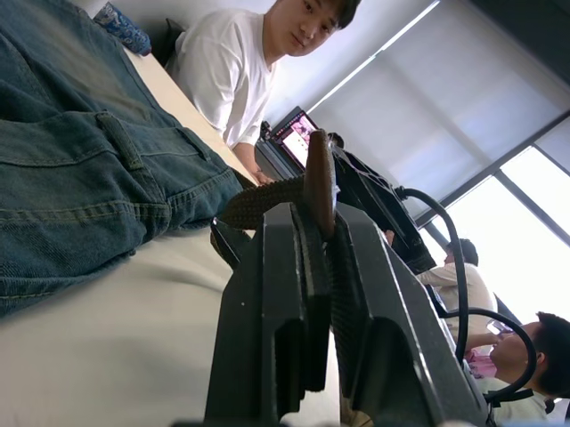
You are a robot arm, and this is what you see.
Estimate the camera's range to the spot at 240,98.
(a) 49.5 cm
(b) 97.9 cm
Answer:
(b) 97.9 cm
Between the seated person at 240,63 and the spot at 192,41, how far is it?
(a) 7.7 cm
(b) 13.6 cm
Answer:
(b) 13.6 cm
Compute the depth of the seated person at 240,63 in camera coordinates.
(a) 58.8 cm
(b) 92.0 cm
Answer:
(b) 92.0 cm
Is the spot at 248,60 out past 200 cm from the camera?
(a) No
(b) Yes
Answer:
(a) No
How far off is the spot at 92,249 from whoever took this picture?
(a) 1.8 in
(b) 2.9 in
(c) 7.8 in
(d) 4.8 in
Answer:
(c) 7.8 in
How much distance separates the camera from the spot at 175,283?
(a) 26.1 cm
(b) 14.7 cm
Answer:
(a) 26.1 cm
